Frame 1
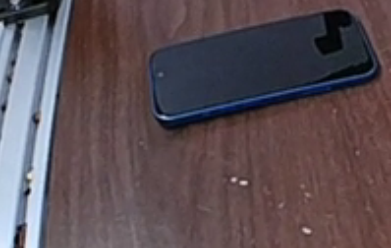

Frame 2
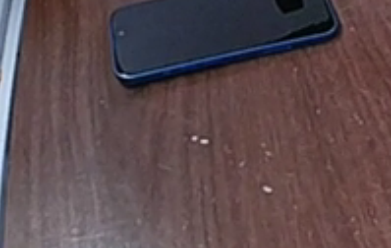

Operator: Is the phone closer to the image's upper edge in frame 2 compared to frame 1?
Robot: yes
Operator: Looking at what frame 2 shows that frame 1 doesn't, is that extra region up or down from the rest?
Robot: down
